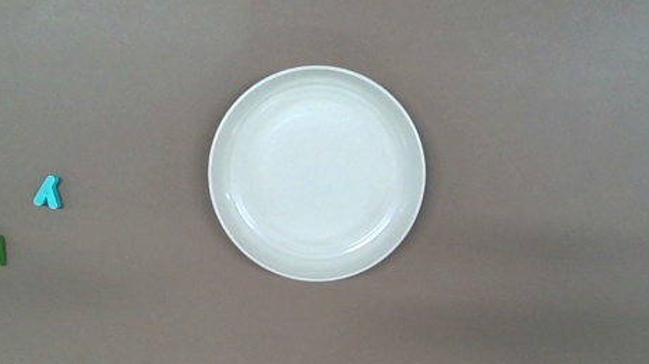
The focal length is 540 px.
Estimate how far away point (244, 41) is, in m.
0.486
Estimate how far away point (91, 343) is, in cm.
56.9
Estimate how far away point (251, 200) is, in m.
0.518
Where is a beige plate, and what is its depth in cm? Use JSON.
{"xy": [317, 173], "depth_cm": 51.2}
